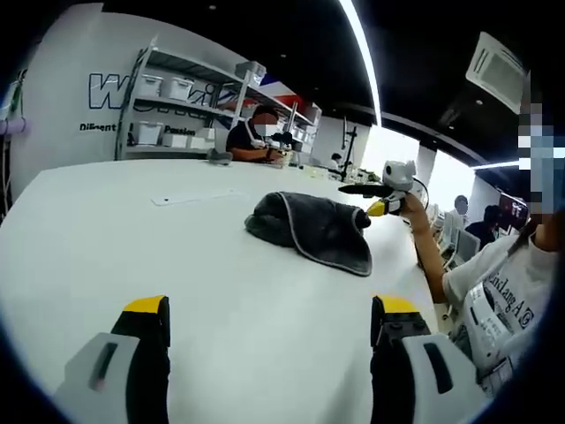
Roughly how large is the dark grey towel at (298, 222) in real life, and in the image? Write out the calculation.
Real size ≈ 22.3 cm
Edges: (255, 209), (367, 244)
Apparent size = √((367 - 255)² + (244 - 209)²) = 117 px
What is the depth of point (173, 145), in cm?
187.5
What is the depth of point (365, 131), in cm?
522.6
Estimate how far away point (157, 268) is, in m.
0.18
